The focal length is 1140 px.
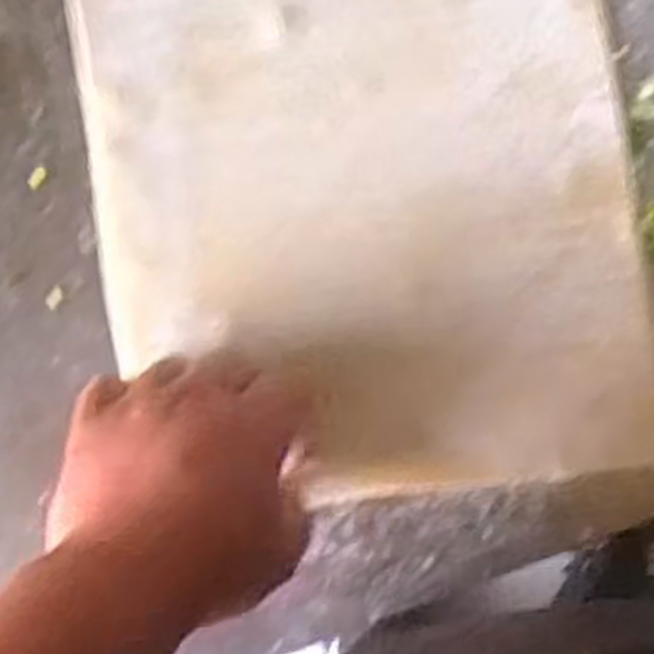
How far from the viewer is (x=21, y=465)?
0.532m

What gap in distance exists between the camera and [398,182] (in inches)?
21.06

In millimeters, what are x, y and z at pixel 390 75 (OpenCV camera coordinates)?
(30, -114, 536)

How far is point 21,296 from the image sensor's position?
0.536 meters

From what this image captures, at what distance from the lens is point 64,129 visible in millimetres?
543

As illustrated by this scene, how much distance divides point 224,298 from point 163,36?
120mm

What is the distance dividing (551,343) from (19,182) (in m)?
0.250

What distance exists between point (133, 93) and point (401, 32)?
0.405ft

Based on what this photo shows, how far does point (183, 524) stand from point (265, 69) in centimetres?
22.1

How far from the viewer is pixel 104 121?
0.542m

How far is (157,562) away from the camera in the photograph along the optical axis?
1.354ft

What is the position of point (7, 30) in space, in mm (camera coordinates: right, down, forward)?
(-138, -129, 546)

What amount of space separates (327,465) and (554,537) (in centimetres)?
11.2

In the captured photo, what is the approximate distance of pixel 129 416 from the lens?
0.467 m

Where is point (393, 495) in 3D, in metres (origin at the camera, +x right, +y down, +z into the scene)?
(0.031, 0.078, 0.526)

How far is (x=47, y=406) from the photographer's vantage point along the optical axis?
0.534 meters

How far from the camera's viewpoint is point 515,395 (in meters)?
0.527

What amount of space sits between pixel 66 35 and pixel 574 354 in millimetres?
269
